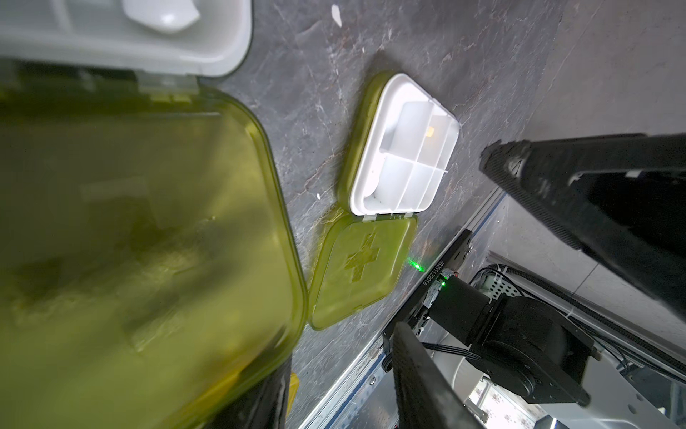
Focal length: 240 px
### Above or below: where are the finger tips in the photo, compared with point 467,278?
Below.

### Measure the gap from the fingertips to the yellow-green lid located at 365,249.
Roughly 75 mm.

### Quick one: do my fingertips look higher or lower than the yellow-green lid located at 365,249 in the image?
Lower.

